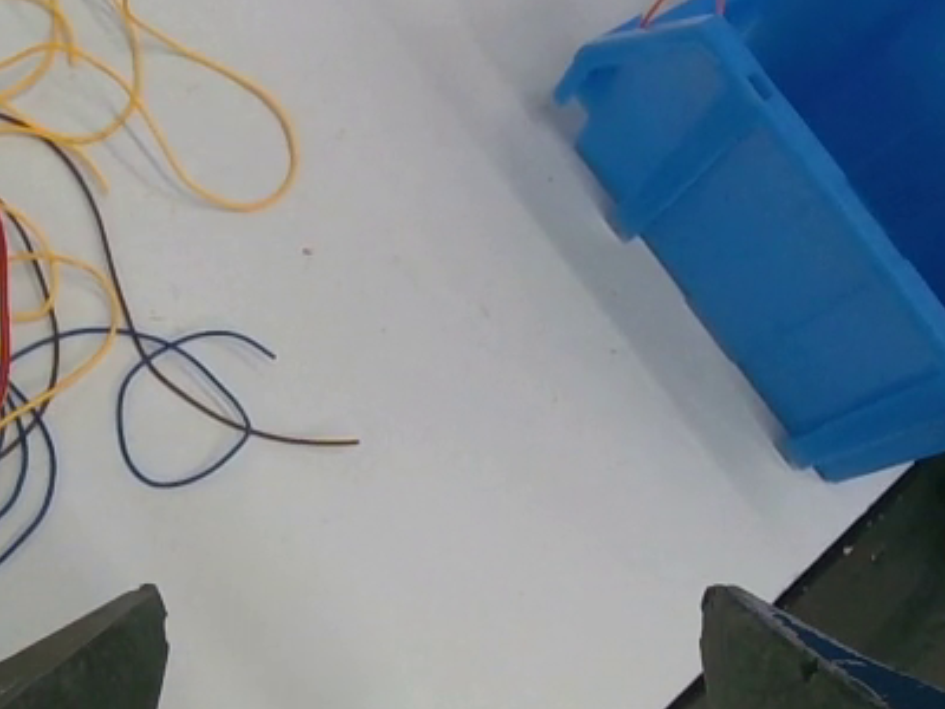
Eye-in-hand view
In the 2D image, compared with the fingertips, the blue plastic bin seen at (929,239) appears higher.
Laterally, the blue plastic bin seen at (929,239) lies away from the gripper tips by 253 millimetres right.
